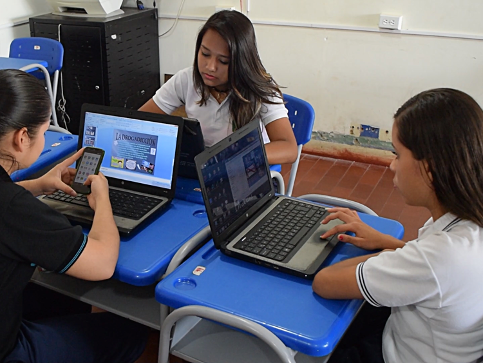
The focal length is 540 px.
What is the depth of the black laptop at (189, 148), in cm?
159.1
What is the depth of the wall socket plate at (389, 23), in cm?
319.9
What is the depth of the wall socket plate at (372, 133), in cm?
352.0
